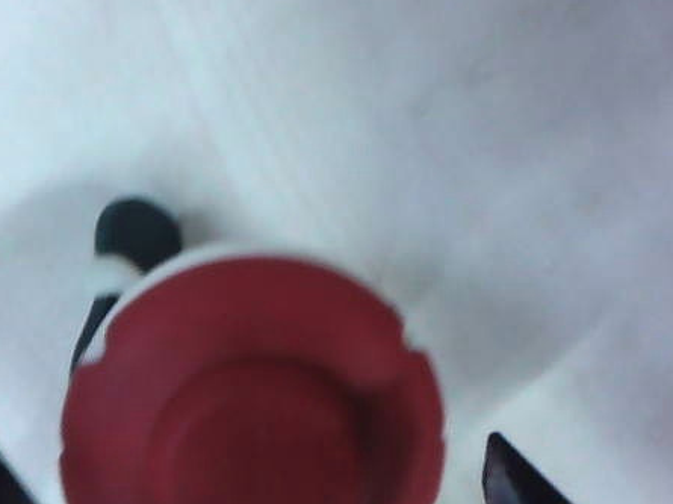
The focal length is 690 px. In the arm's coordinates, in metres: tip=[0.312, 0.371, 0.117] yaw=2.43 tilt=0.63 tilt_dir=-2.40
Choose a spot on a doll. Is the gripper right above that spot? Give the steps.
Doll: at (136, 232)
Going straight down, the gripper lands at: (220, 426)
Gap right in the image ≈ -0.021 m
Gap up in the image ≈ 0.029 m
Image right, in the arm's axes = (cos(yaw), sin(yaw)) = (cos(2.43), sin(2.43)) = (-0.757, 0.653)
Image up, in the arm's axes = (-sin(yaw), cos(yaw)) = (-0.653, -0.757)
Move = gap right × image right + gap up × image up = -0.021 × (-0.757, 0.653) + 0.029 × (-0.653, -0.757) = (-0.003, -0.036) m
New position = tip + move = (0.312, 0.371) + (-0.003, -0.036) = (0.309, 0.335) m
Distance to move = √((-0.003)² + (-0.036)²) = 0.036 m
Lined up (within 0.02 m)? 0.036 ≥ 0.02, so no
